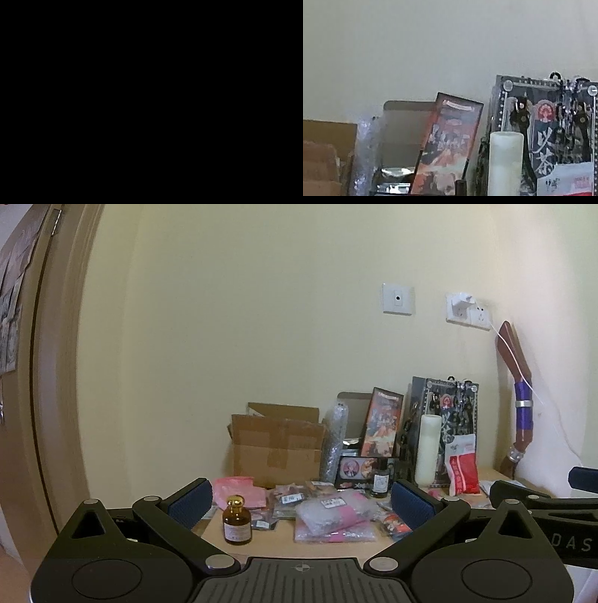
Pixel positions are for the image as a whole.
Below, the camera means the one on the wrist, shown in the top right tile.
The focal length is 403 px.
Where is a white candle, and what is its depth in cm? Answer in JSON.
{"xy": [504, 190], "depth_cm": 56.8}
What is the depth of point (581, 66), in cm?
70.1
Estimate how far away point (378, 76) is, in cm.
71.6
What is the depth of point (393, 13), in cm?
69.7
